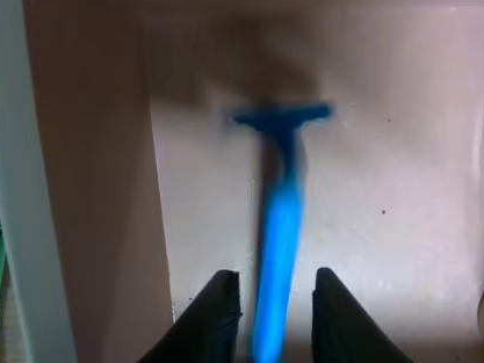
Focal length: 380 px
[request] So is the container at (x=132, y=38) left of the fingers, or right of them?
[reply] left
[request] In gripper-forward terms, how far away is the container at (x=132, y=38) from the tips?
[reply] 5.9 cm
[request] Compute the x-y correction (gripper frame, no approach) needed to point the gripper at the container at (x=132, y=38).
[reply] 4.4 cm left, 5.2 cm up
